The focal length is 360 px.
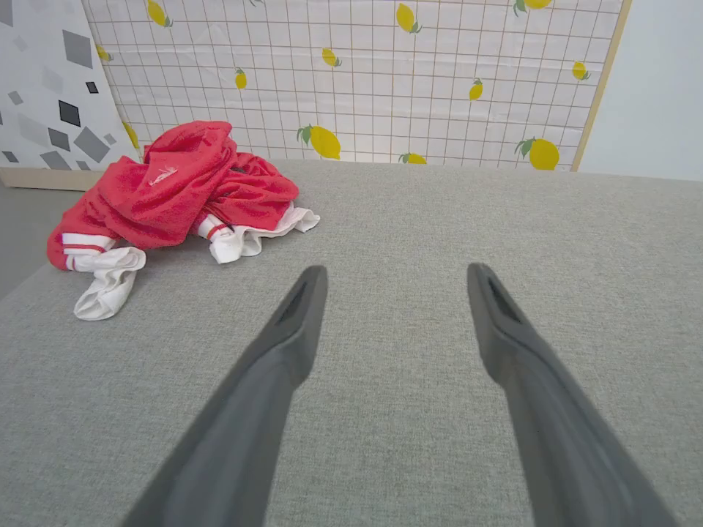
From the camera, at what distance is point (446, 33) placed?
2.509 feet

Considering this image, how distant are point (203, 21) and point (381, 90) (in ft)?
1.465

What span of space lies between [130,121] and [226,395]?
3.947 ft

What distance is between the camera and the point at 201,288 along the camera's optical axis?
276 mm

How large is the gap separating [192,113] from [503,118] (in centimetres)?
82.1

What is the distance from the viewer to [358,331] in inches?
9.15

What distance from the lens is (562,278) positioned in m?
0.258

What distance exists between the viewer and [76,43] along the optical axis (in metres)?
0.907

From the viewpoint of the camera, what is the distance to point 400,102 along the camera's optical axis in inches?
34.45

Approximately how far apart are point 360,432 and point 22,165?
4.987ft

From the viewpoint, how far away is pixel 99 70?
94.3cm

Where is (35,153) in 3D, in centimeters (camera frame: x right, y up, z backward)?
(-99.0, 34.6, -115.0)

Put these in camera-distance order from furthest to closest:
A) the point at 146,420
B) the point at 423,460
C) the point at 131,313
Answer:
the point at 131,313 > the point at 146,420 > the point at 423,460

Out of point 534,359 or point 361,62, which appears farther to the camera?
point 361,62

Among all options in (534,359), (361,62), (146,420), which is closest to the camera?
(534,359)

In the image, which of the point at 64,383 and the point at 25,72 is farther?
the point at 25,72

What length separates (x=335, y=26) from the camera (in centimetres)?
79.4

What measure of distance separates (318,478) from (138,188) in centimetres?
23.6

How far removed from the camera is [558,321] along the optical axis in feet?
0.746

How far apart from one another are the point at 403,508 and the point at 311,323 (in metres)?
0.126

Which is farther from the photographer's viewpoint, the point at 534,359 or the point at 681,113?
the point at 681,113

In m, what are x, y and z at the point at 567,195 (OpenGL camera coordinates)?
(0.239, 0.075, -0.369)

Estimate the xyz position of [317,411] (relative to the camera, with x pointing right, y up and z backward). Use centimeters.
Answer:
(-1.8, -8.0, -19.7)
